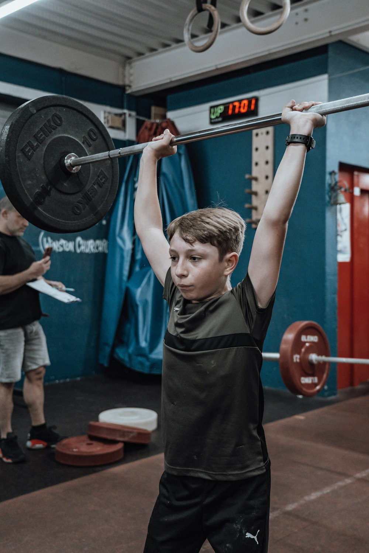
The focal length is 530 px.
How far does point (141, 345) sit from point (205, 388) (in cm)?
289

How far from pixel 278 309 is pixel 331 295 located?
0.38m

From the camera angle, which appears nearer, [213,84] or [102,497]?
[102,497]

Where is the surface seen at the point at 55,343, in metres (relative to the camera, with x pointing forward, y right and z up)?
(3.89, -0.94, -0.49)

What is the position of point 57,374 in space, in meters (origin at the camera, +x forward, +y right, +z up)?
(3.92, -0.94, -0.72)

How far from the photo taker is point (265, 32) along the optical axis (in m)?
2.19

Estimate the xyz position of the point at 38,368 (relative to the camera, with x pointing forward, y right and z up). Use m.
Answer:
(2.54, -0.70, -0.44)

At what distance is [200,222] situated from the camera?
1.04 m

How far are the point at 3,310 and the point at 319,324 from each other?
6.84ft

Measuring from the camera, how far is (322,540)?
68.1 inches

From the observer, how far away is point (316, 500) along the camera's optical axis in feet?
6.63

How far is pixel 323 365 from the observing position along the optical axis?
2316 millimetres

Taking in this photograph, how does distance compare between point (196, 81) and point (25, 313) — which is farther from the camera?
point (196, 81)

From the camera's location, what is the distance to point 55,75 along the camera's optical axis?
388cm

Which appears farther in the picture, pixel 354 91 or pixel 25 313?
pixel 354 91

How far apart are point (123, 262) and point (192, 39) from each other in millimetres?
1666

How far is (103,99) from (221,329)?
11.7 ft

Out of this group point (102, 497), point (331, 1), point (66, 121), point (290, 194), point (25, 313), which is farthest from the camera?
point (331, 1)

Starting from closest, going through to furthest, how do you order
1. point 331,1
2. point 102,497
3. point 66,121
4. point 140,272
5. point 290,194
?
point 290,194
point 66,121
point 102,497
point 331,1
point 140,272

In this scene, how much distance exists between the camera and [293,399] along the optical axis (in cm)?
353

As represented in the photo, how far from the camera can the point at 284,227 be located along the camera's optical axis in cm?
99

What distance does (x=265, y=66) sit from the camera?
12.2 ft

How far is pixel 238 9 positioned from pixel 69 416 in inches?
107
